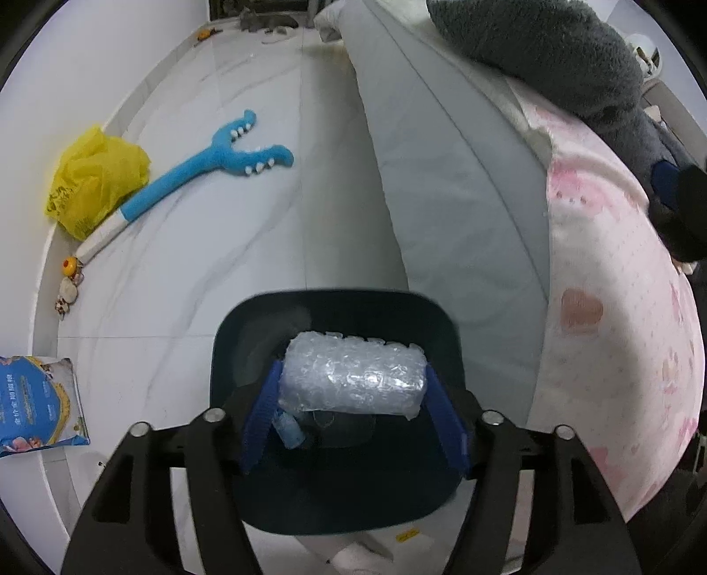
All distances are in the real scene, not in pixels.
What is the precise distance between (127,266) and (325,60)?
1108 millimetres

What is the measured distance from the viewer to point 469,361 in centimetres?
22.4

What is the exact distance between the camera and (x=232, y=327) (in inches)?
8.67

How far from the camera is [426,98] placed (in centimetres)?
26.2

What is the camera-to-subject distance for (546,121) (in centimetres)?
15.1

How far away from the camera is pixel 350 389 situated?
0.107 meters

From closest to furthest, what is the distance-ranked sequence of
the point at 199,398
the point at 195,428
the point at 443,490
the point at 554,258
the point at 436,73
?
the point at 195,428
the point at 554,258
the point at 443,490
the point at 436,73
the point at 199,398

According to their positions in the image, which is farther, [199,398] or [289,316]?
[199,398]

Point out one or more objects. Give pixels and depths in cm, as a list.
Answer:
- bin [446,327]: 24.3 cm

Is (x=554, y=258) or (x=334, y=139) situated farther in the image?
(x=334, y=139)

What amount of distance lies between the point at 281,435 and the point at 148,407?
29.4 centimetres

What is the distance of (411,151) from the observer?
1.003 ft

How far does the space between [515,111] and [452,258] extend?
0.155 metres

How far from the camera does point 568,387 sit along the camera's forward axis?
12.8cm

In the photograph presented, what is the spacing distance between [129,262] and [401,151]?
619 millimetres

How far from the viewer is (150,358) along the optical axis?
0.429 meters

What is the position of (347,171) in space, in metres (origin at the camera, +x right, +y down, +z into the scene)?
(-0.010, -0.307, 0.640)

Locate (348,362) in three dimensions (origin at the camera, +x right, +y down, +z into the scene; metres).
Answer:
(-0.001, 0.029, 0.113)
